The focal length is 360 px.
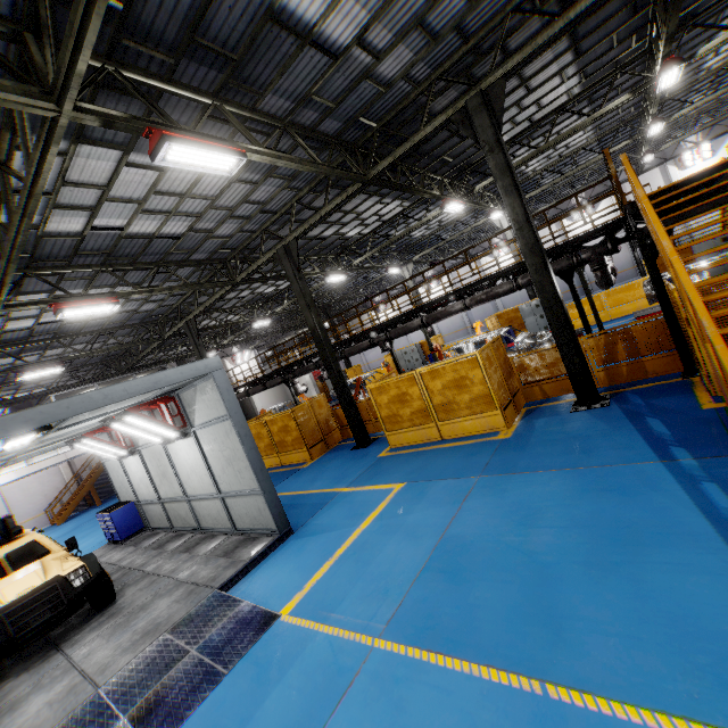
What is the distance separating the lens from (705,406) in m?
6.85

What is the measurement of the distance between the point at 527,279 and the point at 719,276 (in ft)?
24.7

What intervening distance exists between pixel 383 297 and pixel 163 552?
4008 centimetres

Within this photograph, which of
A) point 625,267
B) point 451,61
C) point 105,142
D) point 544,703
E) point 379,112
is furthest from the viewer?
point 625,267

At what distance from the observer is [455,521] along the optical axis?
21.1 feet

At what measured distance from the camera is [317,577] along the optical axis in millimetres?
6418

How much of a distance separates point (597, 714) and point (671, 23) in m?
14.0

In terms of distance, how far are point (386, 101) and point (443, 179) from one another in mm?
7181

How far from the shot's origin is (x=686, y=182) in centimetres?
758

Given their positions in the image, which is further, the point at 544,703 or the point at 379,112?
the point at 379,112

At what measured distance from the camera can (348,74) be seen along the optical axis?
809 centimetres

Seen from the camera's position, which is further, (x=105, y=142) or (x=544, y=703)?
(x=105, y=142)

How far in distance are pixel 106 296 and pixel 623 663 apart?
1444 centimetres

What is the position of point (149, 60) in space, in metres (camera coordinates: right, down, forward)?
(-3.56, -5.03, 6.04)

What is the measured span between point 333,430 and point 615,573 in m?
12.5

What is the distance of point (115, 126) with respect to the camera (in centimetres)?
558

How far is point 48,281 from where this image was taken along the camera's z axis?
35.1 ft

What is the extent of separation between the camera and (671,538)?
4.30 m

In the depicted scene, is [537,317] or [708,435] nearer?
[708,435]

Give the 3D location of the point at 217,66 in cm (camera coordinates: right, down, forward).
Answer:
(-266, -542, 663)

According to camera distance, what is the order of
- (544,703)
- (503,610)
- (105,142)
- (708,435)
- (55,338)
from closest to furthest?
(544,703) < (503,610) < (708,435) < (105,142) < (55,338)

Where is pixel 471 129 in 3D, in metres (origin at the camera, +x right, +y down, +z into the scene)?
(2.66, -5.80, 8.99)

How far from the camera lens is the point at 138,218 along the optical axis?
33.7ft
